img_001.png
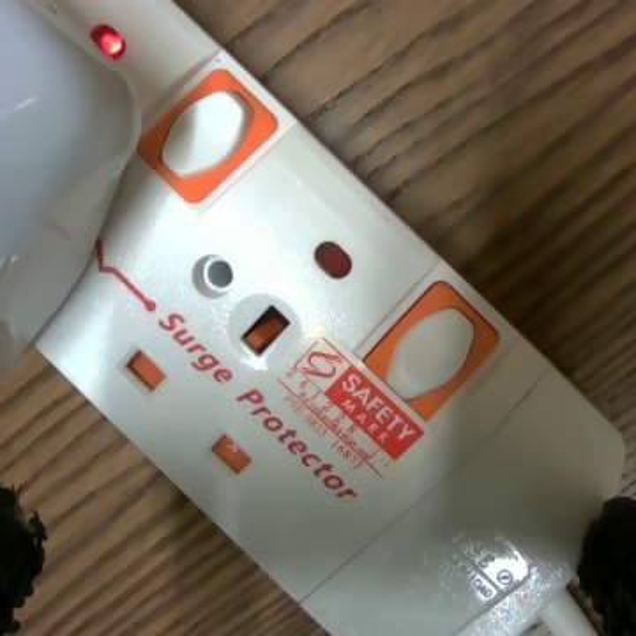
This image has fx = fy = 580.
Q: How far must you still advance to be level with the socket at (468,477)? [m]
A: 0.007
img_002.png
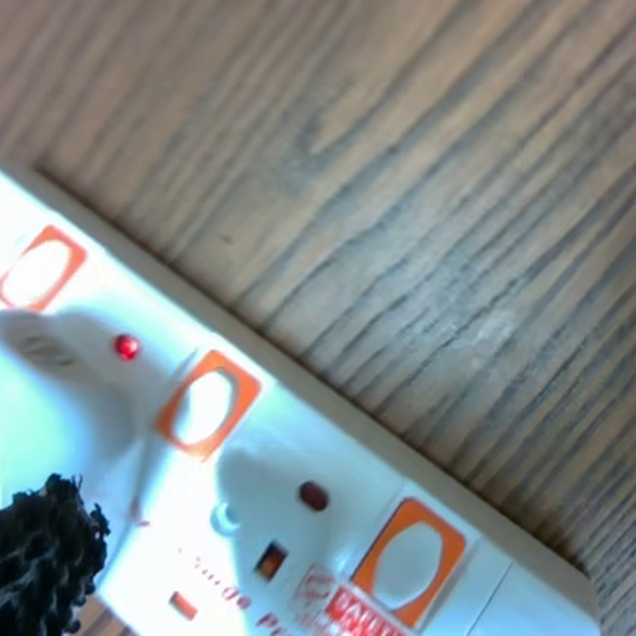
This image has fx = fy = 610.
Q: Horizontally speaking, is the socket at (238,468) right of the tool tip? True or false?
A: false
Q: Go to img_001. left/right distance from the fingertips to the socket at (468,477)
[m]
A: right 0.026
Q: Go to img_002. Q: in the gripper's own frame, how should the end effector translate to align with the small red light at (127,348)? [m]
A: left 0.061, up 0.004
